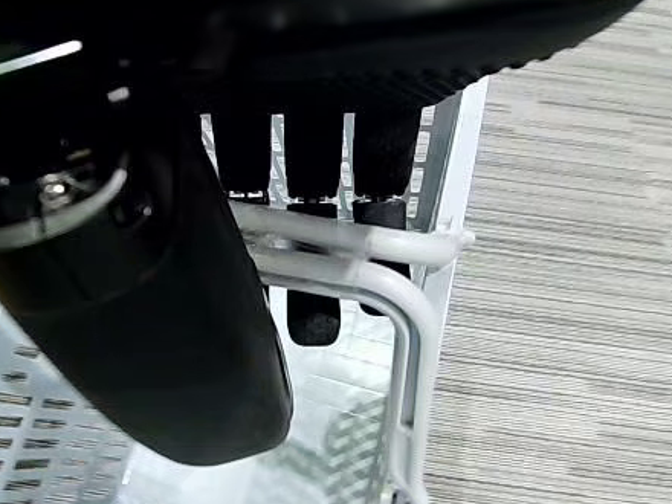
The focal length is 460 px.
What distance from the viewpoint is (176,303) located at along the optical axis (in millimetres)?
63

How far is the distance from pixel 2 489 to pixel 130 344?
0.989 feet

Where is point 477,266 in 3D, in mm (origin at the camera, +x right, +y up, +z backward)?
(231, -24, -801)

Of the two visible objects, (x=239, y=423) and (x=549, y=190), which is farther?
(x=549, y=190)

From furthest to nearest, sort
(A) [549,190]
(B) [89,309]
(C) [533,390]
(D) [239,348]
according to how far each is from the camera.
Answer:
(A) [549,190], (C) [533,390], (D) [239,348], (B) [89,309]

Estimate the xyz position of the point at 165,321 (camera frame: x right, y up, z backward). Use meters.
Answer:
(-0.025, -0.010, -0.064)

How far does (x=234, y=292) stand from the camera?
7.2cm

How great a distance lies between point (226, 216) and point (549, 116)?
109.7 centimetres

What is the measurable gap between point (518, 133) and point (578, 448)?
23.73 inches

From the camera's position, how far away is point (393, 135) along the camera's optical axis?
0.11 meters

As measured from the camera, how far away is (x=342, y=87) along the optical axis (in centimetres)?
6.8

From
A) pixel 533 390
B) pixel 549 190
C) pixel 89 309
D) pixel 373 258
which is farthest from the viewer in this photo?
pixel 549 190

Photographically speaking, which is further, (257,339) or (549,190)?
(549,190)

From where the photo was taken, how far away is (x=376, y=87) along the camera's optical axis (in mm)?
69

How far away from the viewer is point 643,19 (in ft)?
4.18

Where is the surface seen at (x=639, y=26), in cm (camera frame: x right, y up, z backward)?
(74.3, 55.8, -124.8)

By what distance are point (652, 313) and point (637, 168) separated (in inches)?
12.68

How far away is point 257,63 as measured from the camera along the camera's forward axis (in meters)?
0.05

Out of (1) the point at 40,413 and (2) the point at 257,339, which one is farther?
(1) the point at 40,413

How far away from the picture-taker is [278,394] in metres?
0.10

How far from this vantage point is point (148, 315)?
2.44 inches

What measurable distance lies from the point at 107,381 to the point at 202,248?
0.03m

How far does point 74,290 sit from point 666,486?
80.2 cm
